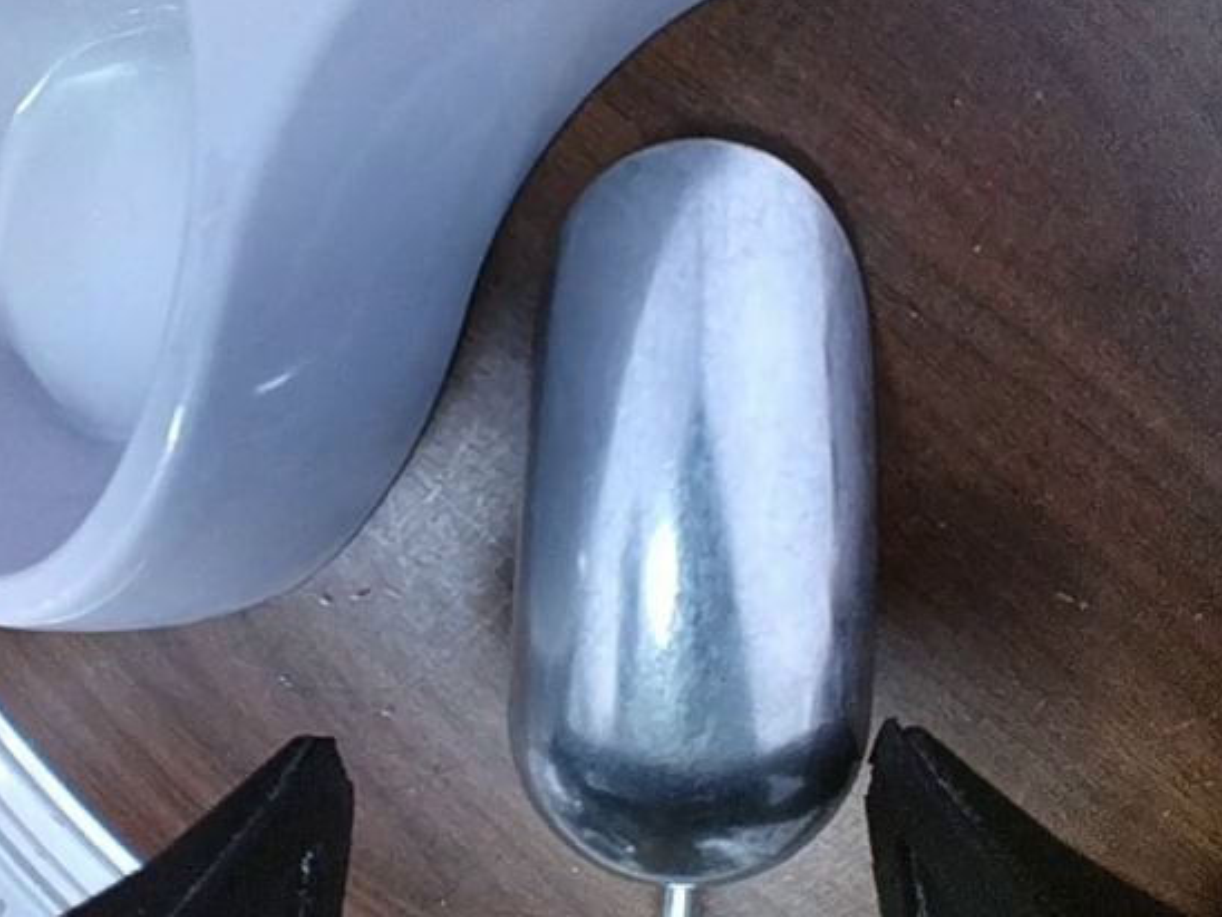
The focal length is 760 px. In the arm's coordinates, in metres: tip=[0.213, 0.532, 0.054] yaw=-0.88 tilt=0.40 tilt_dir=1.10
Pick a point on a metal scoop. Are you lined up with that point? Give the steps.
Metal scoop: at (690, 699)
Where the gripper would land: (611, 769)
Error right in the image ≈ 0.011 m
Error up in the image ≈ 0.012 m
Image right, in the arm's axes = (cos(yaw), sin(yaw)) = (cos(-0.88), sin(-0.88)) = (0.637, -0.771)
Image up, in the arm's axes = (-sin(yaw), cos(yaw)) = (0.771, 0.637)
Move = error right × image right + error up × image up = 0.011 × (0.637, -0.771) + 0.012 × (0.771, 0.637) = (0.016, -0.001) m
Target = tip + move = (0.213, 0.532) + (0.016, -0.001) = (0.229, 0.531) m
Length of the move = √(0.016² + (-0.001)²) = 0.016 m
Lined up (within 0.02 m)? 0.016 < 0.02, so yes
